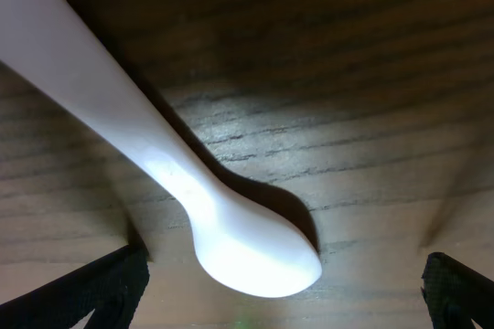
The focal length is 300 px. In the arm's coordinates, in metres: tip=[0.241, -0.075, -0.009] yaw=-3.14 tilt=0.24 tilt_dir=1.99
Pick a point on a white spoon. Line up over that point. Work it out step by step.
White spoon: pixel (255, 252)
Going straight down, the gripper lands at: (282, 272)
Offset right in the image ≈ -0.008 m
Offset up in the image ≈ 0.011 m
Image right, in the arm's axes = (cos(yaw), sin(yaw)) = (cos(-3.14), sin(-3.14)) = (-1.000, -0.002)
Image up, in the arm's axes = (-sin(yaw), cos(yaw)) = (0.002, -1.000)
Move = offset right × image right + offset up × image up = -0.008 × (-1.000, -0.002) + 0.011 × (0.002, -1.000) = (0.008, -0.011) m
Target = tip + move = (0.241, -0.075) + (0.008, -0.011) = (0.249, -0.086) m
Length of the move = √(0.008² + (-0.011)²) = 0.014 m
Lined up already (within 0.02 m)? 0.014 < 0.02, so yes
